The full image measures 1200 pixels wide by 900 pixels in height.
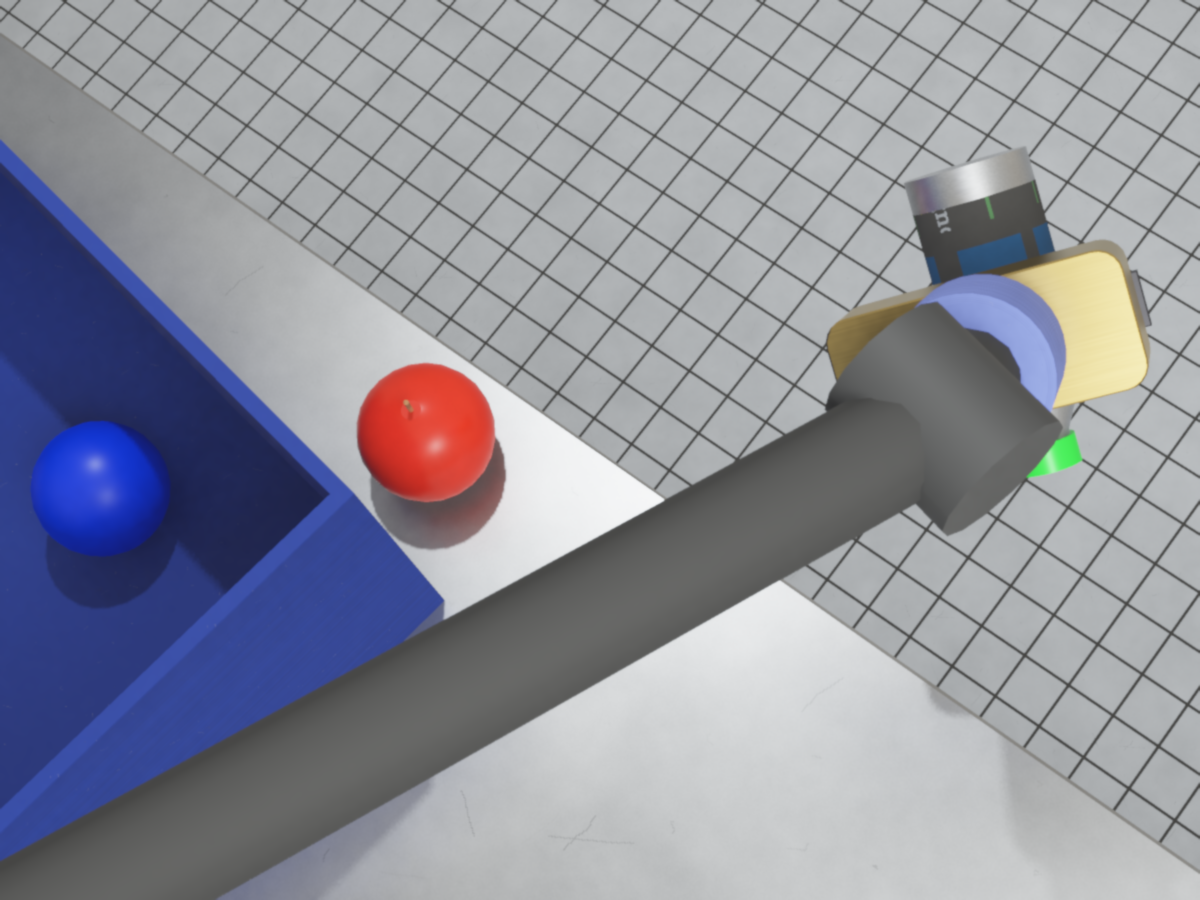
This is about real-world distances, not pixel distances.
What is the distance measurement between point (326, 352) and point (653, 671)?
0.242 m

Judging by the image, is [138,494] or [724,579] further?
[138,494]

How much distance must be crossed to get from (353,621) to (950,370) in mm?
363

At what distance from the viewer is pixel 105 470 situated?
92.2 cm

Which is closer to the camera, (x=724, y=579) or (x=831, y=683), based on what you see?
(x=724, y=579)

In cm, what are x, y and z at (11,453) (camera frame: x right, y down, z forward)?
(-30.5, 0.2, 100.3)

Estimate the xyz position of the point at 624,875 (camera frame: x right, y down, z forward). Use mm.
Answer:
(11, 196, 889)

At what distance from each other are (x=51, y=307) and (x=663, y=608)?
554 mm

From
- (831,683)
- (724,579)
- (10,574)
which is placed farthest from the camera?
(10,574)

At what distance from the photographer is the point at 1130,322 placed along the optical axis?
742 millimetres

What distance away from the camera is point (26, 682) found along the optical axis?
960 millimetres

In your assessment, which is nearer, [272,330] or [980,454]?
[980,454]

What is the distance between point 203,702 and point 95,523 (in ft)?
0.481

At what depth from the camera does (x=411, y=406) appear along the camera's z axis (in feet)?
2.983

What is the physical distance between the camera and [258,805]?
55.4 cm

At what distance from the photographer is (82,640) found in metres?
0.963

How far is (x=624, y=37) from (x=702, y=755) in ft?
3.867

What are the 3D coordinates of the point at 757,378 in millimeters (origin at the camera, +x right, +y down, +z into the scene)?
(147, -67, 1799)

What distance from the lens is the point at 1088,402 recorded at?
174.6 cm

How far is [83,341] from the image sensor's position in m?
1.019

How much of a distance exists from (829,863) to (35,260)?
52.6 centimetres

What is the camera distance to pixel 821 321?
5.935 feet

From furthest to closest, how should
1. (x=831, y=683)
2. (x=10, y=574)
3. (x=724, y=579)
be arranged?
(x=10, y=574) → (x=831, y=683) → (x=724, y=579)
